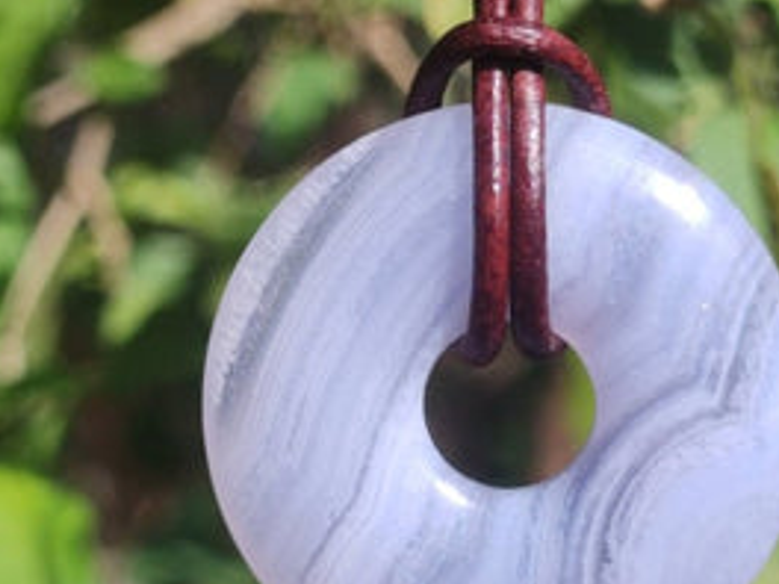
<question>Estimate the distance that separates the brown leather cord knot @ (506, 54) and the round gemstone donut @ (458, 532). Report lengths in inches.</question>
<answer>1.3</answer>
